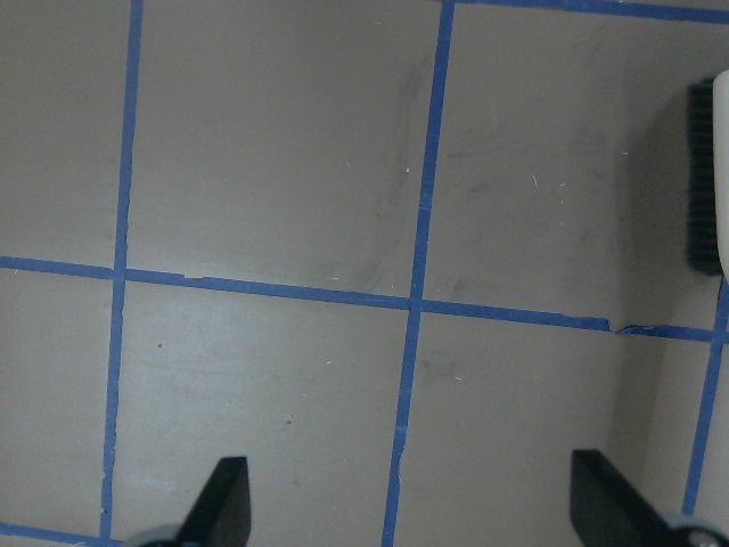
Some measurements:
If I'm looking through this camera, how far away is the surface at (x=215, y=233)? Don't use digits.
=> forty-three centimetres
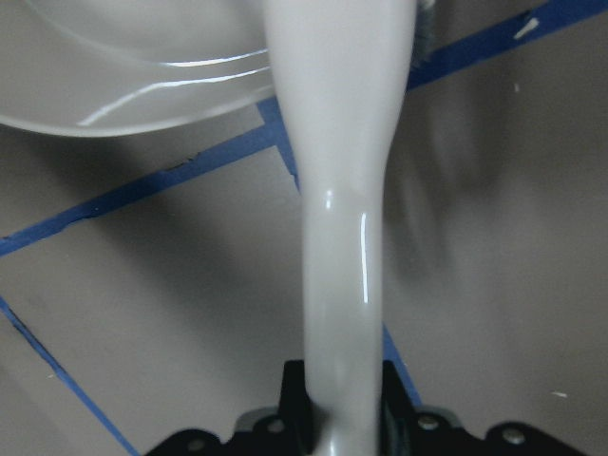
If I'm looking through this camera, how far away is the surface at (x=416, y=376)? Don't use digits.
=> twenty-four centimetres
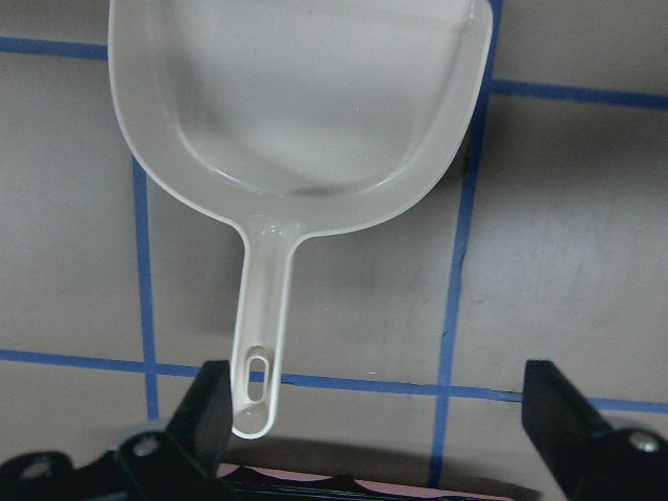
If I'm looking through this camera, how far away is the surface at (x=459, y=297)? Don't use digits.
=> thirty-seven centimetres
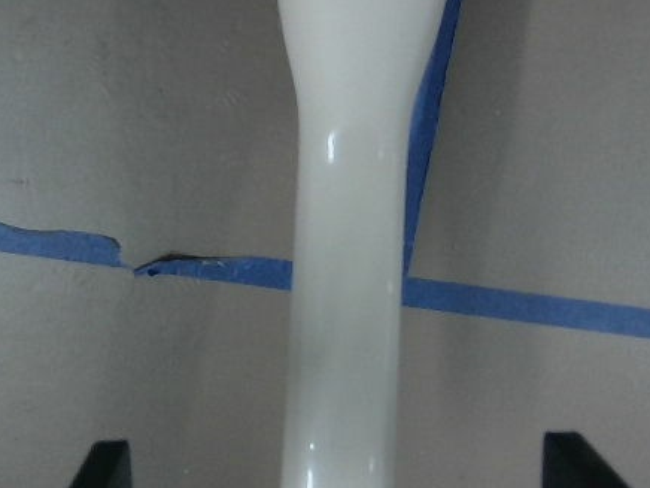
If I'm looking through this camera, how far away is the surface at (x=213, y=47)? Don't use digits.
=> nineteen centimetres
